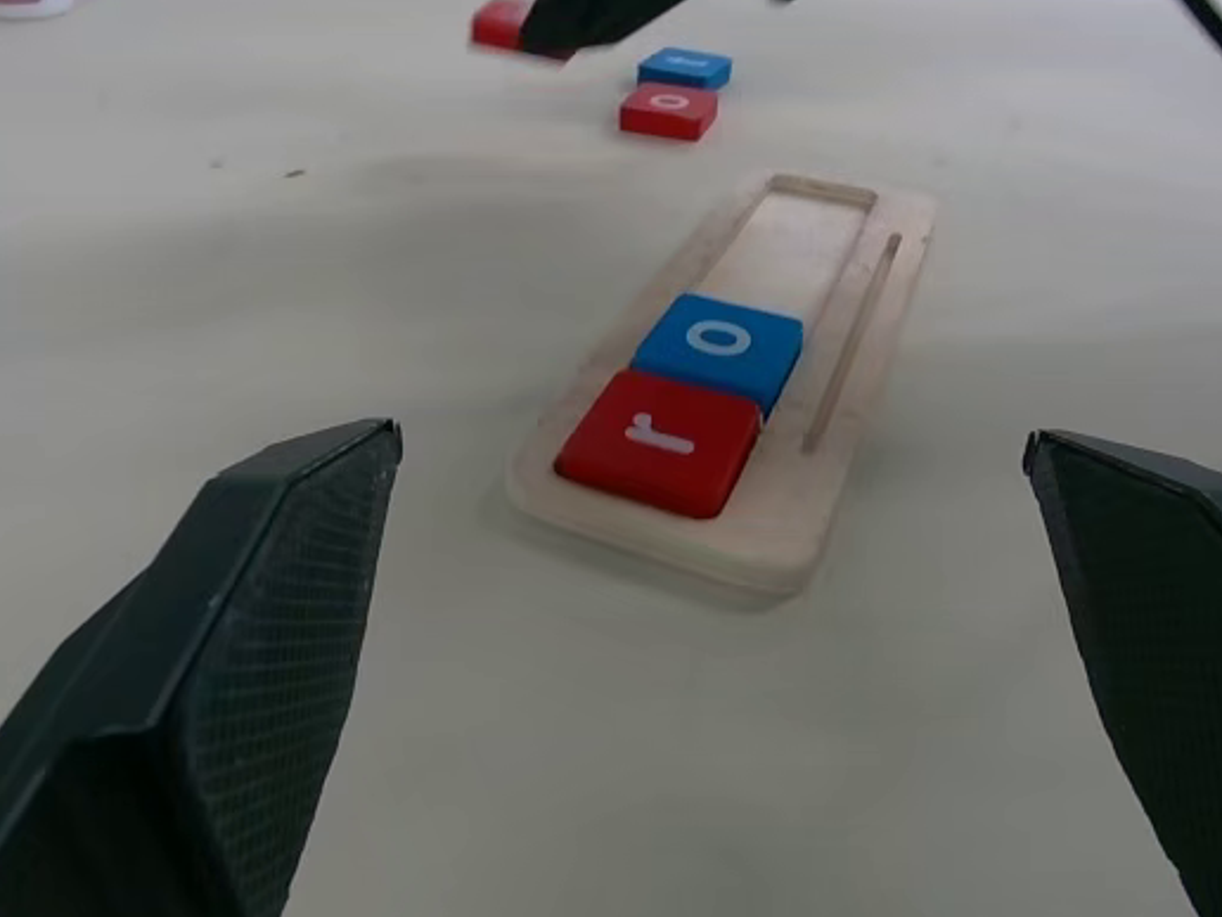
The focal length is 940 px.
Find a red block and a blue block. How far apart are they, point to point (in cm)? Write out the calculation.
Red block: at (669, 110), depth ≈ 34.5 cm
Blue block: at (683, 65), depth ≈ 36.8 cm
Difference in the image plane ≈ 2.6 cm
Depth difference = 36.8 - 34.5 = 2.3 cm
Distance = √(difference in the image plane² + depth difference²) = √(2.6² + 2.3²) = 3.5 cm
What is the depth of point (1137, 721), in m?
0.079
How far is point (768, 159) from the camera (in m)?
0.336
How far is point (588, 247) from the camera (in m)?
0.278
